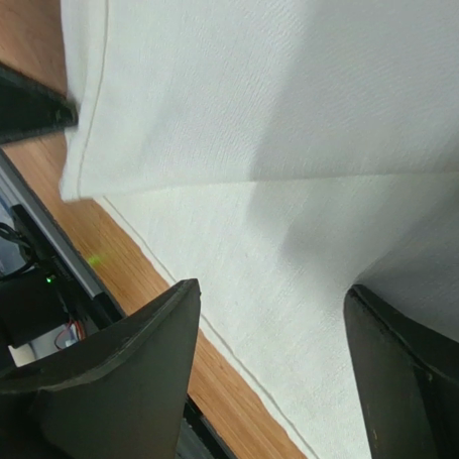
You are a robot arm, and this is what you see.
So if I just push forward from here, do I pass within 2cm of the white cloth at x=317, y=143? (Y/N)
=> N
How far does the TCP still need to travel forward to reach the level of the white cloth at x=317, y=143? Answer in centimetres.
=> 2.1cm
